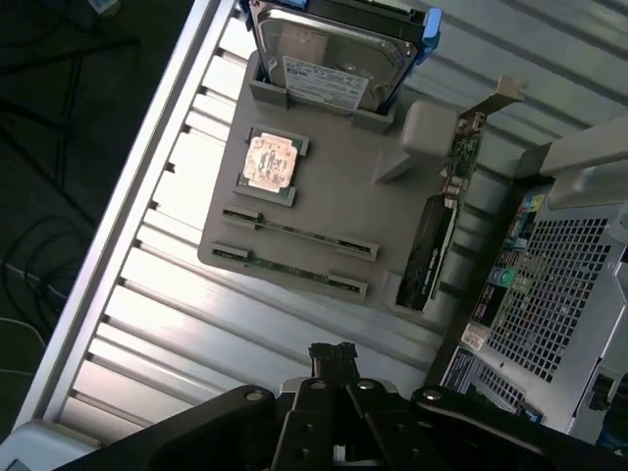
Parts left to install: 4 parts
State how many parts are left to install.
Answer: There are 4 parts left to install.
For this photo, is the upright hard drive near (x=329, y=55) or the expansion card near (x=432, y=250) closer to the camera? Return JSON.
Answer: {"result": "upright hard drive"}
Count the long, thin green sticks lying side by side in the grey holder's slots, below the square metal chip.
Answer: There are two long, thin green sticks in the holder's slots.
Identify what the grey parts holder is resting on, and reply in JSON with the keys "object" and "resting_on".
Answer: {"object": "grey parts holder", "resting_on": "ridged metal surface"}
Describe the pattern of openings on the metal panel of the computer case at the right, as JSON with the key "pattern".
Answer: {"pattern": "grid of small holes"}
